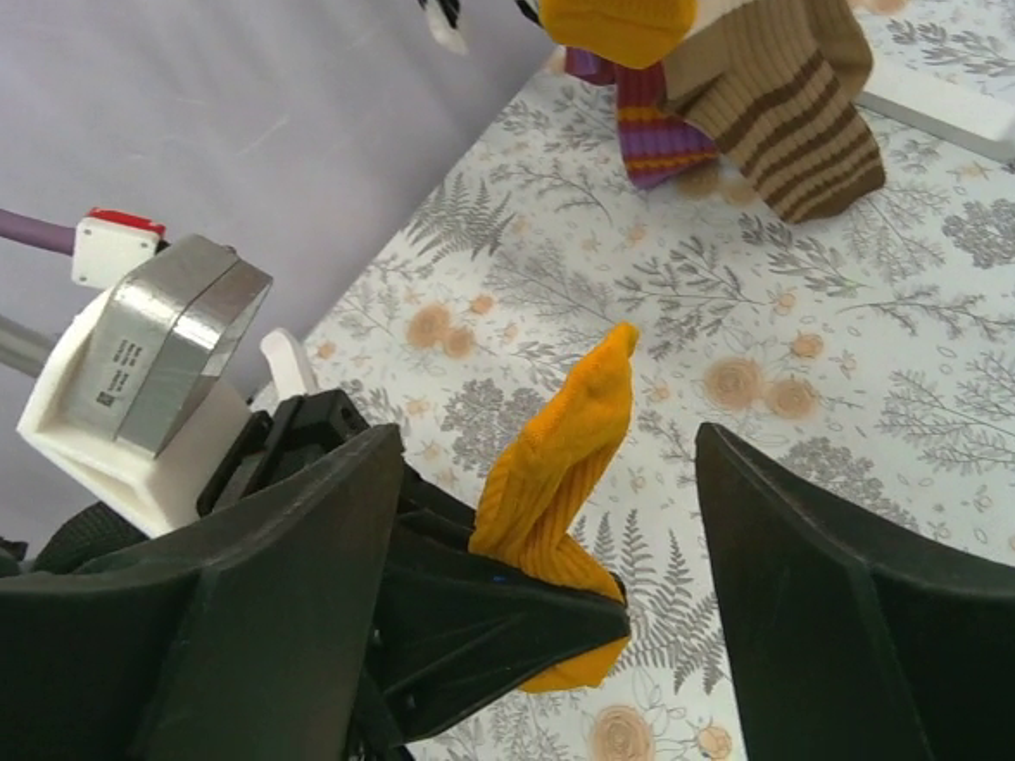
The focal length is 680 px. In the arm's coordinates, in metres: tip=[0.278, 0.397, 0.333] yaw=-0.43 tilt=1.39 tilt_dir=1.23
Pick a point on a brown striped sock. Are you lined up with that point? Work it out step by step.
Brown striped sock: pixel (834, 26)
Where the gripper would land if it went straight down: (778, 618)
Error right in the image ~ 0.095 m
Error up in the image ~ 0.251 m
Image right, in the arm's axes = (cos(yaw), sin(yaw)) = (cos(-0.43), sin(-0.43)) = (0.909, -0.417)
Image up, in the arm's axes = (-sin(yaw), cos(yaw)) = (0.417, 0.909)
Move = error right * image right + error up * image up = 0.095 * (0.909, -0.417) + 0.251 * (0.417, 0.909) = (0.191, 0.189) m
Goal = tip + move = (0.278, 0.397) + (0.191, 0.189) = (0.469, 0.586) m
Distance to move = sqrt(0.191**2 + 0.189**2) = 0.269 m
Lined up (within 0.02 m)? 0.269 >= 0.02, so no
